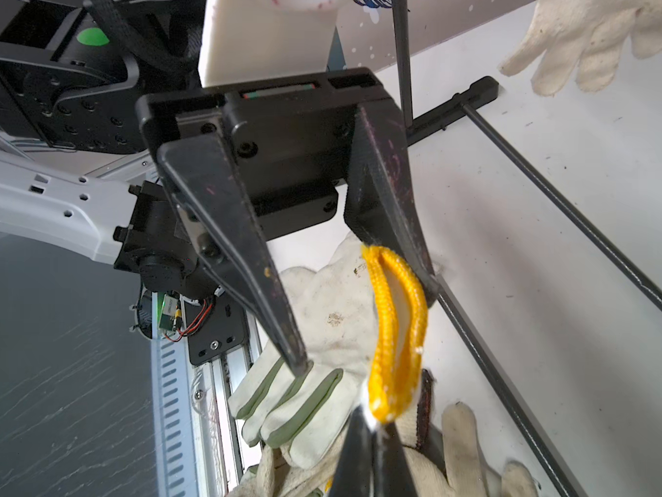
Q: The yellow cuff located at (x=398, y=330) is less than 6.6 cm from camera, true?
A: no
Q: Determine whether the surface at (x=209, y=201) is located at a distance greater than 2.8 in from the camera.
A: yes
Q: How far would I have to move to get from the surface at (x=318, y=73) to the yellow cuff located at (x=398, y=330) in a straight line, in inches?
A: approximately 4.4 in
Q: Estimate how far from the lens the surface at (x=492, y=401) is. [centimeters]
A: approximately 31.6 cm
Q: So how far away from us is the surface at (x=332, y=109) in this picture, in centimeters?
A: approximately 13.6 cm
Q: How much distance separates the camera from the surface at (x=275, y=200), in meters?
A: approximately 0.161 m
